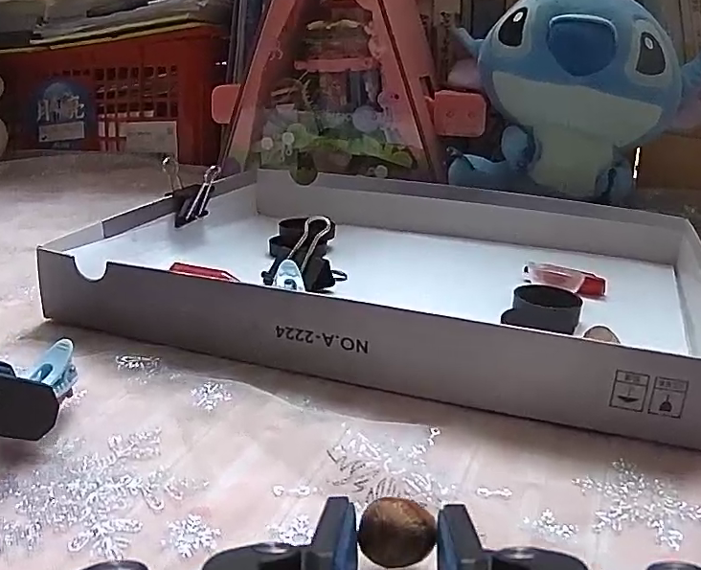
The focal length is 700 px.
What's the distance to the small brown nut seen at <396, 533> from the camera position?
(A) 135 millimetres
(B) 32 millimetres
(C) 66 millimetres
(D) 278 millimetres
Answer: A
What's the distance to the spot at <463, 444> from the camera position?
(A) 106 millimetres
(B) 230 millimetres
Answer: B
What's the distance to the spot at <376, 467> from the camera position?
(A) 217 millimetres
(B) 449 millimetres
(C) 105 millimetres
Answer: A
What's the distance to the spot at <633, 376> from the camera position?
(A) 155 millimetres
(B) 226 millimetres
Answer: B
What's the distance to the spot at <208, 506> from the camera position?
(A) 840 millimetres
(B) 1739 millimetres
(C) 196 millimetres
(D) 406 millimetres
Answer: C
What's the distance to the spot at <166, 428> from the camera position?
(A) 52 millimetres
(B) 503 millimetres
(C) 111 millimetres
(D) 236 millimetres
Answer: D
